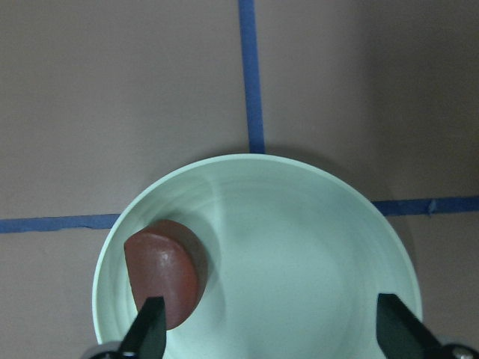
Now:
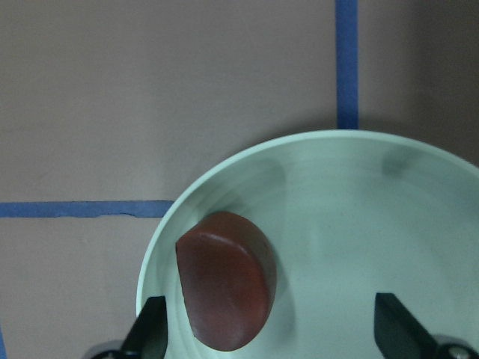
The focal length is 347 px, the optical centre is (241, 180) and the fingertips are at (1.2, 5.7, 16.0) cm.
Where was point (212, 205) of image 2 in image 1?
[155, 214]
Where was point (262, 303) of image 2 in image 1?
[193, 287]
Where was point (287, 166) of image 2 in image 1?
[212, 181]
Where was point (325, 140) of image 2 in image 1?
[239, 161]
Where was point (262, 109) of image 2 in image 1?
[192, 139]
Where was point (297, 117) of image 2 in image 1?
[219, 145]
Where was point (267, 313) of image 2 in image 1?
[199, 295]
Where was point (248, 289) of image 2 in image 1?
[182, 277]
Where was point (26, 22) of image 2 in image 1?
out of view
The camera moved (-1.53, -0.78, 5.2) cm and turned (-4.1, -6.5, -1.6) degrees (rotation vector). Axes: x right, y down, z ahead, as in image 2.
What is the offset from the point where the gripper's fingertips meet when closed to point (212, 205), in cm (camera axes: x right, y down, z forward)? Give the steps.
Same point in image 1: (155, 214)
Lens distortion: small
Corrected for the turn = (155, 214) rotated by (4.1, 6.5, 1.6) degrees = (196, 187)
Parallax in y = 187 - 205 = -18 px
Pixels from centre = 187 - 180 = 7 px
Depth = (focal length * move down - pixels from centre * move ahead) / parallax = (347 * (-0.78) - 7 * 5.2) / (-18) = (-270.66 - 36.4) / (-18) = -307.06 / (-18) = 17.1 cm
Right of the camera = (x - centre x) * depth / focal length = (212 - 241) * 17.1 / 347 = -1.4 cm
Down from the camera = (y - centre y) * depth / focal length = (205 - 180) * 17.1 / 347 = 1.2 cm
Offset = (right, down, depth) - fingertips = (-1.4, 1.2, 17.1) - (1.2, 5.7, 16.0) = (-2.6, -4.5, 1.1) cm
Is that point where the fingertips would close? no
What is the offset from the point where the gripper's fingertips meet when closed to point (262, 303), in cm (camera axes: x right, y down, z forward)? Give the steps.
Same point in image 1: (193, 287)
Lens distortion: small
Corrected for the turn = (193, 287) rotated by (4.1, 6.5, 1.6) degrees = (231, 259)
Parallax in y = 259 - 303 = -44 px
Pixels from centre = 259 - 180 = 79 px
Depth = (focal length * move down - pixels from centre * move ahead) / parallax = (347 * (-0.78) - 79 * 5.2) / (-44) = (-270.66 - 410.8) / (-44) = -681.46 / (-44) = 15.5 cm
Right of the camera = (x - centre x) * depth / focal length = (262 - 241) * 15.5 / 347 = 0.9 cm
Down from the camera = (y - centre y) * depth / focal length = (303 - 180) * 15.5 / 347 = 5.5 cm
Offset = (right, down, depth) - fingertips = (0.9, 5.5, 15.5) - (1.2, 5.7, 16.0) = (-0.3, -0.2, -0.5) cm
Is that point where the fingertips would close? yes
